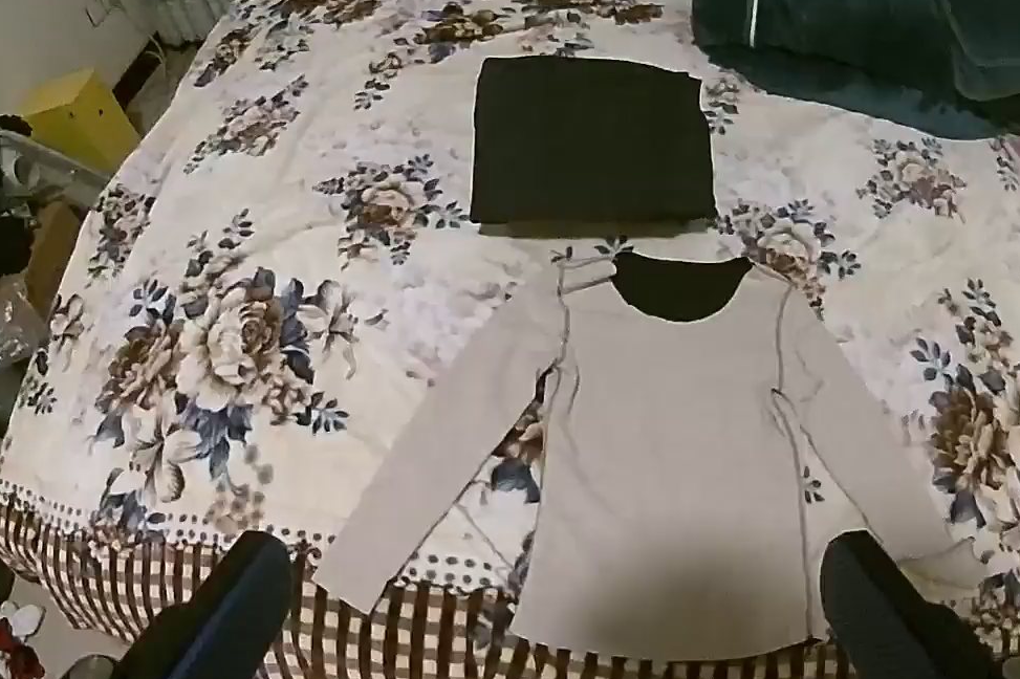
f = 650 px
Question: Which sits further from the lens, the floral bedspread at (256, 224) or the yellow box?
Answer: The yellow box.

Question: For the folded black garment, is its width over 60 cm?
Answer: No.

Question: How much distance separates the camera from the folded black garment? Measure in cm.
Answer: Approximately 80.2 cm.

